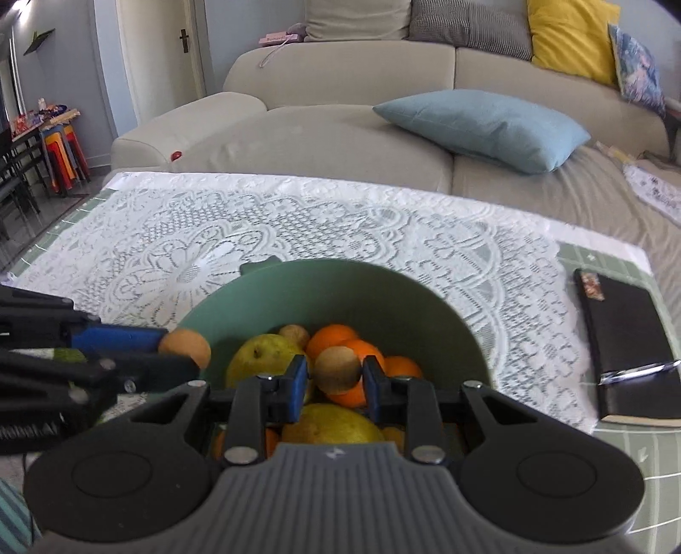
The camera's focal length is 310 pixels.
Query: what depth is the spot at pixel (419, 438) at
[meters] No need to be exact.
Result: Depth: 0.06 meters.
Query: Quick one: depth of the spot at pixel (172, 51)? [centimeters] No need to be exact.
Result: Around 197 centimeters.
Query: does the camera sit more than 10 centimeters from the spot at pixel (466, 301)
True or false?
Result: True
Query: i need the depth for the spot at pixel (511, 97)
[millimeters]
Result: About 576 millimeters.
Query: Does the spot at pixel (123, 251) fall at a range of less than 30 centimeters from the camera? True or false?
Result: False
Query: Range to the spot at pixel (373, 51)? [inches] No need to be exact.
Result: Roughly 38 inches from the viewpoint.
